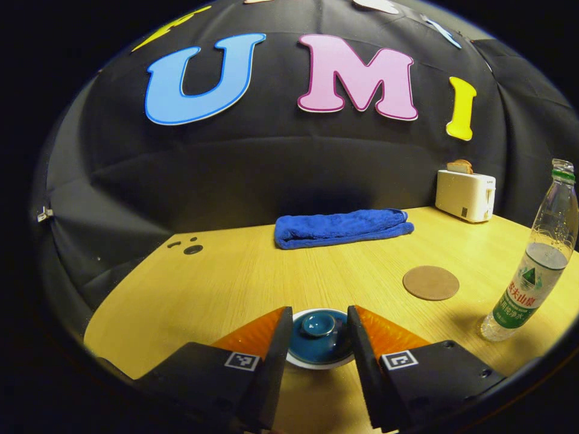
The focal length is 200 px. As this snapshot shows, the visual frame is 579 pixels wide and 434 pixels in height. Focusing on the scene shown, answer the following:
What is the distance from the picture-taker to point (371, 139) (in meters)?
0.44

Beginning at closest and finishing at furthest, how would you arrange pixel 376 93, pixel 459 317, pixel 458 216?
pixel 459 317
pixel 376 93
pixel 458 216

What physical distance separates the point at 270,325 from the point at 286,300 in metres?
0.15

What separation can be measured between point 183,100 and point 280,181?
36.0 centimetres

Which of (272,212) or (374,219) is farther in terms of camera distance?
(272,212)

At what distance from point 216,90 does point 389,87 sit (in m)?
0.45

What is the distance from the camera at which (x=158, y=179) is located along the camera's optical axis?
0.43m

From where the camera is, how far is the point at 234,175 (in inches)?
18.38

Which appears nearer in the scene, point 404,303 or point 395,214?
point 404,303

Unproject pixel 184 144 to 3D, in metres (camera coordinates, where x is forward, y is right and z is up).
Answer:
(0.400, -0.270, 0.204)

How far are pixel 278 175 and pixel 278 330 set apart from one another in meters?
0.43

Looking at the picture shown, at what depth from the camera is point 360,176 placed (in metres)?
0.49

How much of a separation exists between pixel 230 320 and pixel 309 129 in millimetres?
469

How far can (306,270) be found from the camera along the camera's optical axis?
327 millimetres

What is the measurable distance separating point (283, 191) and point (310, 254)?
214 millimetres

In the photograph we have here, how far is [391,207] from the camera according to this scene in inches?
22.04

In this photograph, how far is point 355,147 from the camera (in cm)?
45.2

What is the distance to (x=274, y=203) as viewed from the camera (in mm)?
523

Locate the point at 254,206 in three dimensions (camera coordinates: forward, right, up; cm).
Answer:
(52.5, -9.9, 3.3)

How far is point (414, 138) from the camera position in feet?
1.43

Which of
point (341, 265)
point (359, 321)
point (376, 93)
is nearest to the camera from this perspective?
point (359, 321)

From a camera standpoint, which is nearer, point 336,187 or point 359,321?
point 359,321

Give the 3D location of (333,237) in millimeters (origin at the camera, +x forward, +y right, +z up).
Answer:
(424, 101, -54)
